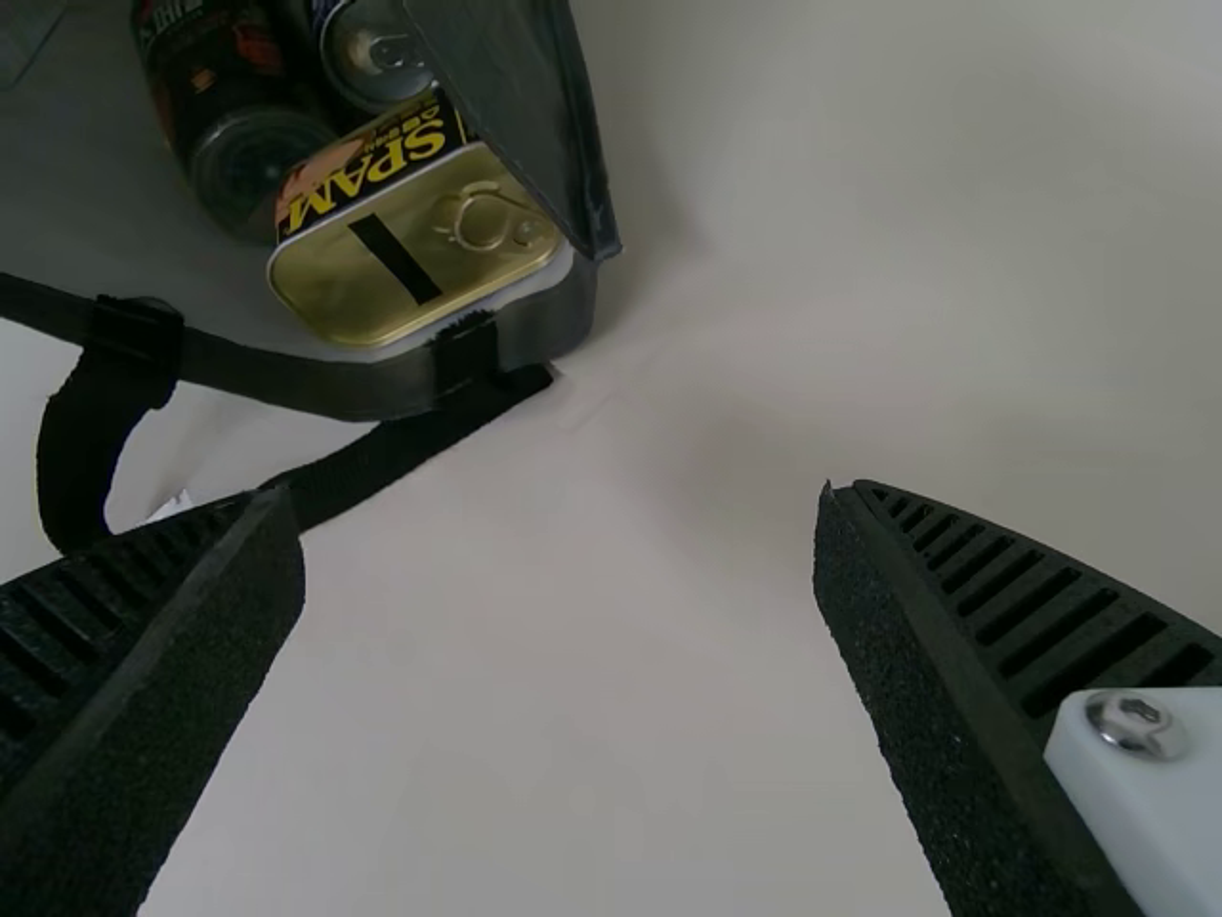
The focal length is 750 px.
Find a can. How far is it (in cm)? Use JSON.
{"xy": [405, 224], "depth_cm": 25.2}
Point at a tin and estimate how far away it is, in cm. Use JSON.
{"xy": [371, 58], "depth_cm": 30.7}
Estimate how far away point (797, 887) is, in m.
0.179
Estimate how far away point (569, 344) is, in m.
0.256
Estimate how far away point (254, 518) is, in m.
0.103
